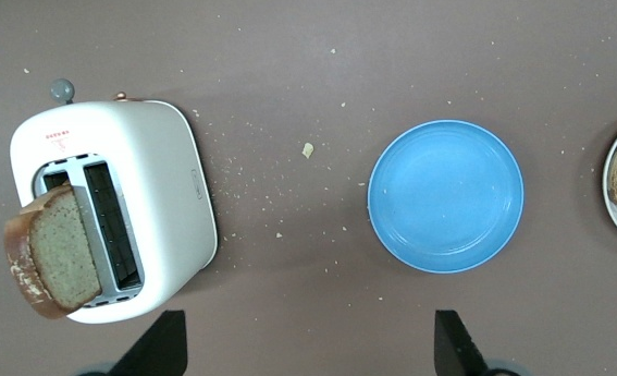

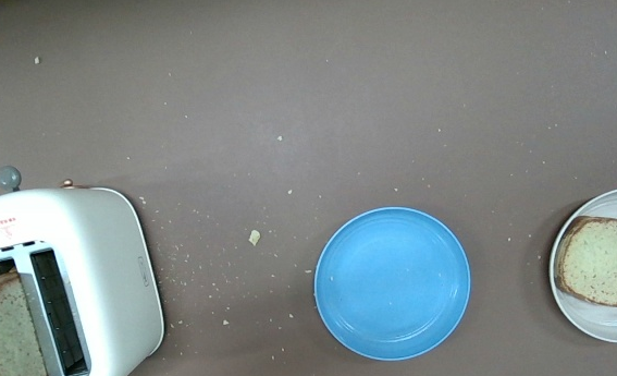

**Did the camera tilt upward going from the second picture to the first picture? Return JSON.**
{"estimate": "no"}

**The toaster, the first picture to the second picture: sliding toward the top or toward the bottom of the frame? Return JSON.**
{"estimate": "toward the bottom"}

